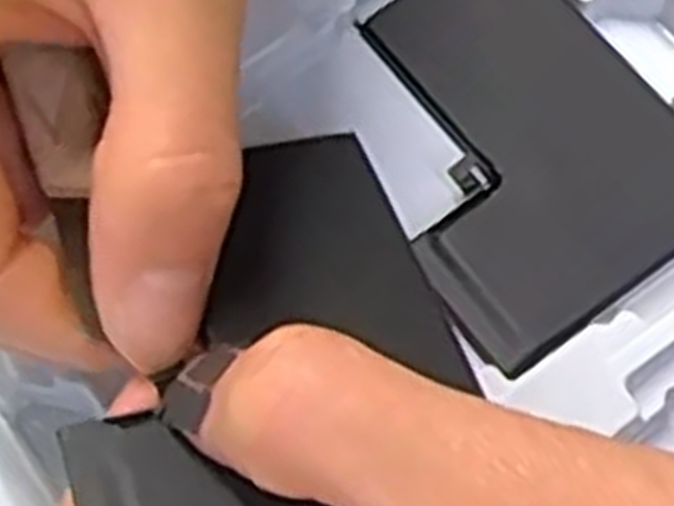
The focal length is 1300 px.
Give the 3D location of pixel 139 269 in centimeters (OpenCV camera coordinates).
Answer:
(-2.7, 0.2, 18.0)

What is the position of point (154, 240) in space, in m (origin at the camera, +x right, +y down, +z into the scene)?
(-0.025, -0.002, 0.178)

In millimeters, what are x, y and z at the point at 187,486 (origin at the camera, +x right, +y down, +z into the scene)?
(-20, 31, 174)

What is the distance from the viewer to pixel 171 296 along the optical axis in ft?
0.60

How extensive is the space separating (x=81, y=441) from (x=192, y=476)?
0.02 meters

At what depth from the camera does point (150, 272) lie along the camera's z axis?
0.593 feet

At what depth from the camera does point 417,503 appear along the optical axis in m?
0.15

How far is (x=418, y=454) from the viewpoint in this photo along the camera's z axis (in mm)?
150

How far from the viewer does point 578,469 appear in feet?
0.48

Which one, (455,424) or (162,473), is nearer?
(455,424)

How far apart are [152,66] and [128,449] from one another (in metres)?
0.05

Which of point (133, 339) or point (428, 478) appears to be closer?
point (428, 478)

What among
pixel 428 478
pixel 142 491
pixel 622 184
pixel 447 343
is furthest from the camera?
pixel 622 184

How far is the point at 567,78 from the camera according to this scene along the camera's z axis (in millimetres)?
262

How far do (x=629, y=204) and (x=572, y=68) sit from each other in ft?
0.11

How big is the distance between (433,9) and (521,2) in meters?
0.02

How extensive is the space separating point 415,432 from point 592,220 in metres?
0.11

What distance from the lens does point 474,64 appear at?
26.4 centimetres

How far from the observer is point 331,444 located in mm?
154

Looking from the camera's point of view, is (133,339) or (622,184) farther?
(622,184)

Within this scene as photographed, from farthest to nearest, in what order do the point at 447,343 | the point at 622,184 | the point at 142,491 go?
the point at 622,184 → the point at 447,343 → the point at 142,491

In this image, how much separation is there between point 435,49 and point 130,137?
0.349ft

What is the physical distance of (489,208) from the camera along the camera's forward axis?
0.818 ft
